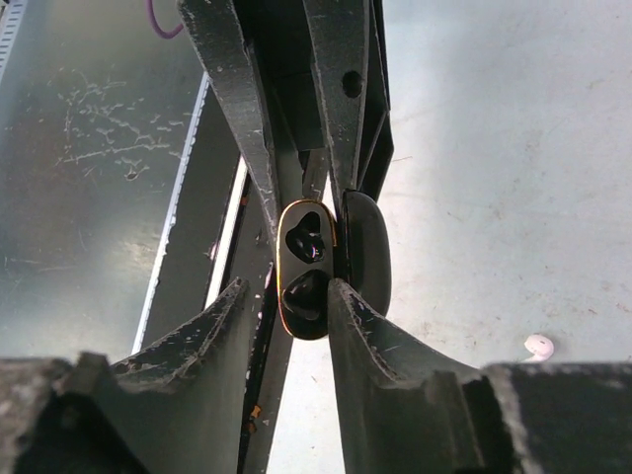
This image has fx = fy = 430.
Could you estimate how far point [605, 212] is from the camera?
Approx. 32.9 cm

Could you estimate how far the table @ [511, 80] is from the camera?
Approx. 37.0 cm

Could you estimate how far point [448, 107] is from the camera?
Approx. 38.0 cm

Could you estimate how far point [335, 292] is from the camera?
Approx. 13.6 cm

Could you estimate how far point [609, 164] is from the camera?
Approx. 33.5 cm

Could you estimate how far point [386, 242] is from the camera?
Approx. 14.9 cm

